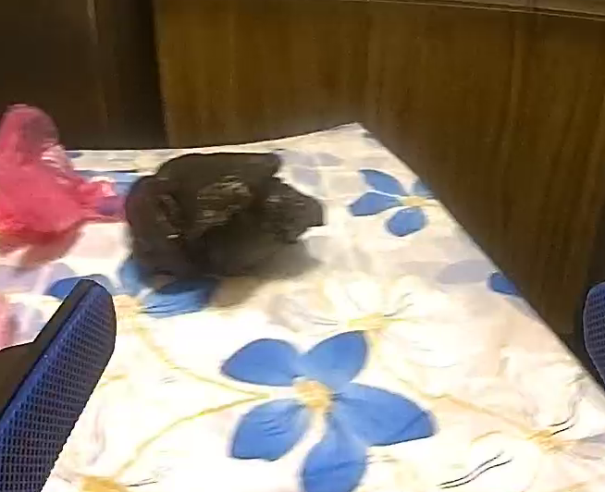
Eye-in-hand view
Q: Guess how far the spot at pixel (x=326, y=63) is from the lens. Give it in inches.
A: About 33.7 in.
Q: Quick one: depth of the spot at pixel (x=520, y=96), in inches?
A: About 31.5 in.
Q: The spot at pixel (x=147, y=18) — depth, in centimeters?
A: About 91.0 cm.
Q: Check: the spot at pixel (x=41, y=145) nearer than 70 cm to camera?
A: Yes.
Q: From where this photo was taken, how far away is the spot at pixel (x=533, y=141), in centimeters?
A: About 83.4 cm.
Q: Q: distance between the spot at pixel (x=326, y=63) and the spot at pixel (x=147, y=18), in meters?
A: About 0.332 m.
